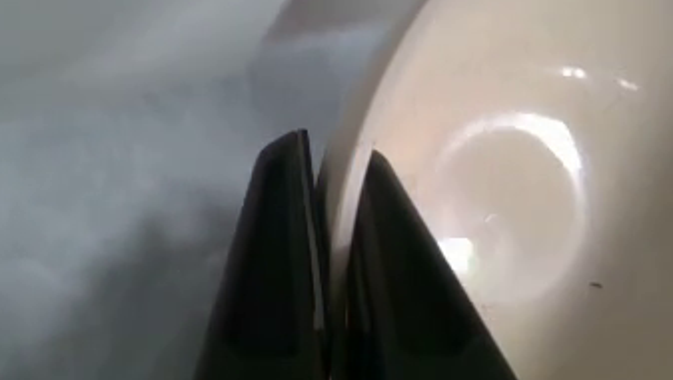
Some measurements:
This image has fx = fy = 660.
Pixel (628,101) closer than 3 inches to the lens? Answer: No
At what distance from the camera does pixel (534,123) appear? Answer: 7 inches
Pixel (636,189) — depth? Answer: 7 inches
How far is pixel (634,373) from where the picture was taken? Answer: 7 inches
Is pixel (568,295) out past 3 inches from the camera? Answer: Yes
